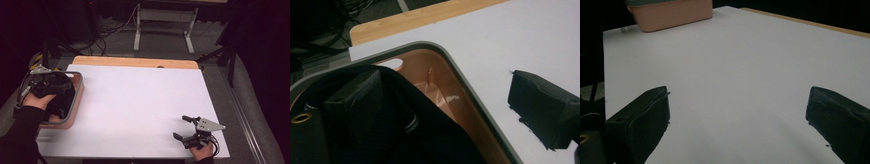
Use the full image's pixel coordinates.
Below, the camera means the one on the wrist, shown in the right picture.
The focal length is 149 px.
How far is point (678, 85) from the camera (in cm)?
24.7
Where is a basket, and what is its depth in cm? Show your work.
Position in the image: (672, 13)
Endpoints: (633, 16), (712, 16)
Size in pixels = 712 - 633 = 79 px
True size ~ 24.4 cm
Distance from the camera = focal length * true size / size in pixels = 149 * 24.4 / 79 = 46.0 cm
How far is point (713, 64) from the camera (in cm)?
29.5
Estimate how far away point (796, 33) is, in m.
0.40
